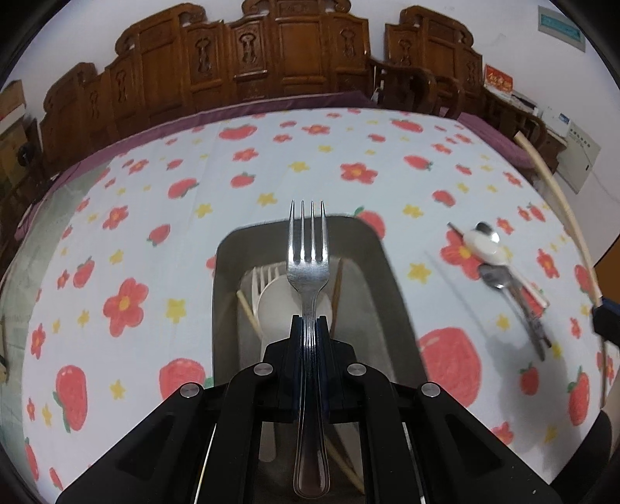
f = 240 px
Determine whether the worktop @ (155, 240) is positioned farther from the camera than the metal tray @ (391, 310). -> yes
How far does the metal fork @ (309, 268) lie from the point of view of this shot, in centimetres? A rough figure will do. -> 15 centimetres
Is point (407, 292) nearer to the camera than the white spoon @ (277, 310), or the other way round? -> the white spoon @ (277, 310)
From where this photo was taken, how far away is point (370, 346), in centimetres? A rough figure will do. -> 18 centimetres
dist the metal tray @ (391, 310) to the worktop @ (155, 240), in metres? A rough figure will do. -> 0.27 metres
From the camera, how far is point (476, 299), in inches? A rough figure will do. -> 8 inches
